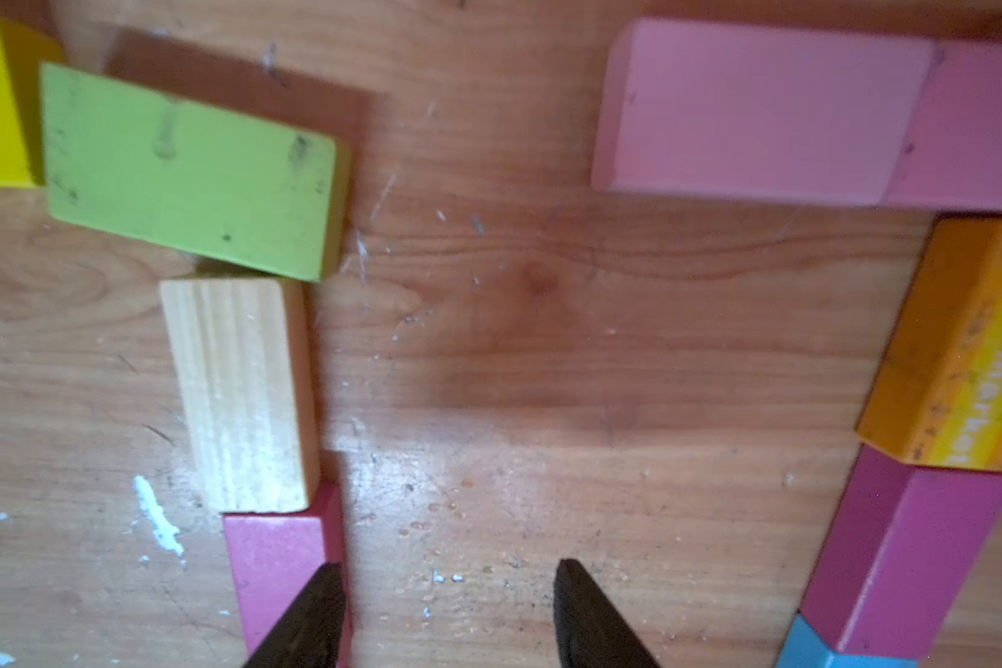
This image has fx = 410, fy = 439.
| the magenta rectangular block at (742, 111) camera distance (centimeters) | 8.4 |
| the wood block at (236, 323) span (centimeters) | 6.0 |
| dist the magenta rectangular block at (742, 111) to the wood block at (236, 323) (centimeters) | 12.1 |
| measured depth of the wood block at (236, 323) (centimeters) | 10.1 |
